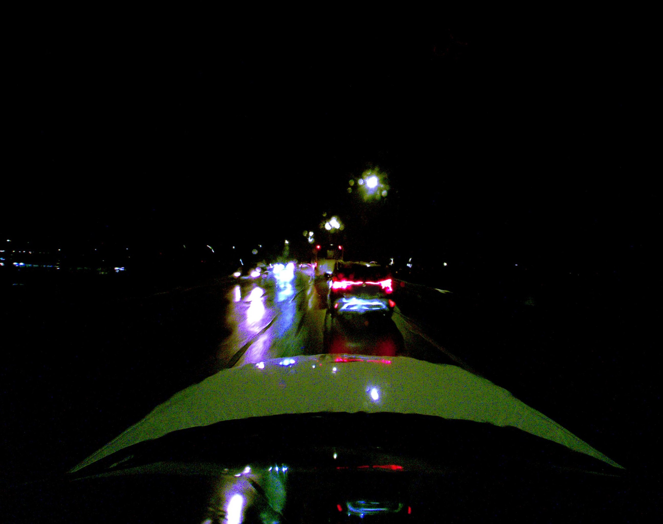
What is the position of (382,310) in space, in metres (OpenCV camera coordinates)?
(1.09, 1.17, 5.86)

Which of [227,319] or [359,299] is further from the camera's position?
[227,319]

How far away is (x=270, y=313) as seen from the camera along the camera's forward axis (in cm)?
744

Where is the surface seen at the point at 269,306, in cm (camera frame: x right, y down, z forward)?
(-232, 157, 864)

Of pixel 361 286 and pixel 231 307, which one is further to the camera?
pixel 231 307

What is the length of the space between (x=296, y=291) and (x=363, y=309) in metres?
7.57

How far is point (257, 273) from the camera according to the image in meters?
18.5

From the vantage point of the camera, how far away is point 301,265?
54803mm

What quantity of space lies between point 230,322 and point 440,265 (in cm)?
1888

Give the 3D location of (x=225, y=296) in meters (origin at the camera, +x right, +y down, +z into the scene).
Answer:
(-4.87, 1.57, 10.91)

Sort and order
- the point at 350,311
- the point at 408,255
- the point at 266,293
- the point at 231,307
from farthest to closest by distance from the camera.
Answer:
1. the point at 408,255
2. the point at 266,293
3. the point at 231,307
4. the point at 350,311

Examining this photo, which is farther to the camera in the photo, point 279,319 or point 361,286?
point 279,319

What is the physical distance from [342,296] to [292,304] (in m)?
3.60

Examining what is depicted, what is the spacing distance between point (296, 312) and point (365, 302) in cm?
259

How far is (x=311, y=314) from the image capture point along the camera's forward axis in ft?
24.2

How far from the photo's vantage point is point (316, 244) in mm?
21097

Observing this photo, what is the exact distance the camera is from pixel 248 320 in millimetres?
6547

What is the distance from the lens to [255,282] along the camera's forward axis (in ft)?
60.0

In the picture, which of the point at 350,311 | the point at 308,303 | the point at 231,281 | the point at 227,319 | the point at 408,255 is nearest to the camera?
the point at 350,311

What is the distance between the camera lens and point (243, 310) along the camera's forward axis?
7921mm

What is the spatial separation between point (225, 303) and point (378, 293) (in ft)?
20.0

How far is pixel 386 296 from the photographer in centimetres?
590

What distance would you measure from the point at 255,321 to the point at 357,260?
10.0ft
